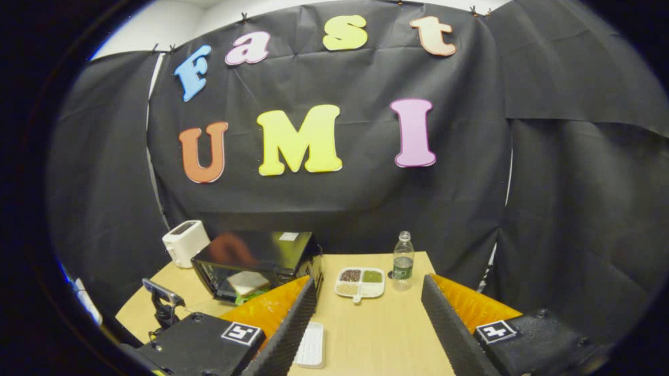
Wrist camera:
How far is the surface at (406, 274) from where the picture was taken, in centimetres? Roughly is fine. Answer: 53 cm.
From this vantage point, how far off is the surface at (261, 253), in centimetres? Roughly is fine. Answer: It's 53 cm away.
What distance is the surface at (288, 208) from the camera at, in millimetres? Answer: It's 859 mm away.
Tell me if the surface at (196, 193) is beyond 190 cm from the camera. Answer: No
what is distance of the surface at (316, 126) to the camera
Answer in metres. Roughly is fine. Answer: Around 0.79 m.
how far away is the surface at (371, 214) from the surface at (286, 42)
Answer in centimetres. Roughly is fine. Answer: Close to 93 cm.
